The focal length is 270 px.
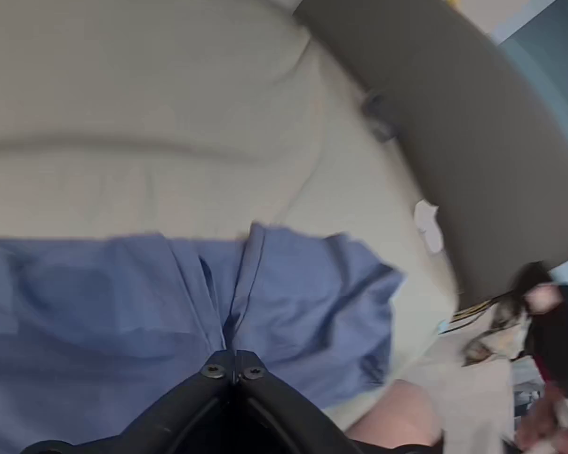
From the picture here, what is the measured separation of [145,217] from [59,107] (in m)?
0.13

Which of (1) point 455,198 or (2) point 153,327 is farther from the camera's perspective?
(1) point 455,198

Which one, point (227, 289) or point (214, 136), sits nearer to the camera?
point (227, 289)

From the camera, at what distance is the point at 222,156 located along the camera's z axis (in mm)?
263

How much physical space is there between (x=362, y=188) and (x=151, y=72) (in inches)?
15.74

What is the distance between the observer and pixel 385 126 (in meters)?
0.67

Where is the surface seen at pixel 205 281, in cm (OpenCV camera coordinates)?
(-5.4, 3.8, 17.9)

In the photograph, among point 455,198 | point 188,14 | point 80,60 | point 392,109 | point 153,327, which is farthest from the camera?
point 392,109

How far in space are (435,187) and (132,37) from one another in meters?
0.80

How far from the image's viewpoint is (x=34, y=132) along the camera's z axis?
0.432ft

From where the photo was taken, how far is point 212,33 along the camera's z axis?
395mm

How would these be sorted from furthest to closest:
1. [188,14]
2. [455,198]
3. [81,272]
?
[455,198]
[188,14]
[81,272]

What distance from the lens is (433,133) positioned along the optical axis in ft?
2.34

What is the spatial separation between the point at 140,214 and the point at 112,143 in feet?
0.23

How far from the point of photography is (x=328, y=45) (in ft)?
3.19

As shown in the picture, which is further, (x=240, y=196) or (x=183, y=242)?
(x=240, y=196)

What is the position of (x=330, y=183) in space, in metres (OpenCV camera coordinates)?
(0.073, -0.067, 0.410)

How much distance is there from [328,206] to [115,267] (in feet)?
0.94

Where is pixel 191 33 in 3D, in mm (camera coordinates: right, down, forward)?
(-135, -321, 346)

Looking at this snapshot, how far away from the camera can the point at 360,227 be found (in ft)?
1.38

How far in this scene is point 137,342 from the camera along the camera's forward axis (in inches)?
5.51

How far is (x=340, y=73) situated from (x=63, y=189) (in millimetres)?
1056

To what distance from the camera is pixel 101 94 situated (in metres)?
0.19
